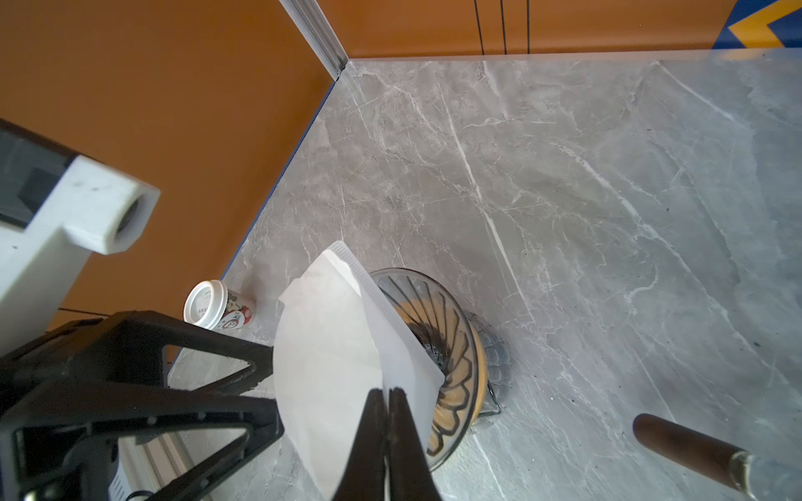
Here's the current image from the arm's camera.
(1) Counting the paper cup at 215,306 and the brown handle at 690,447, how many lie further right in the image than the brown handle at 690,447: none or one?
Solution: none
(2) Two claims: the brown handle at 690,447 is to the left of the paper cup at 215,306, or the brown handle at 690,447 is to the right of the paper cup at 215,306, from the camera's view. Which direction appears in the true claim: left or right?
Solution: right
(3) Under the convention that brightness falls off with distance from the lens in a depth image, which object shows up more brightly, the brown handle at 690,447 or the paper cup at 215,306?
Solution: the brown handle
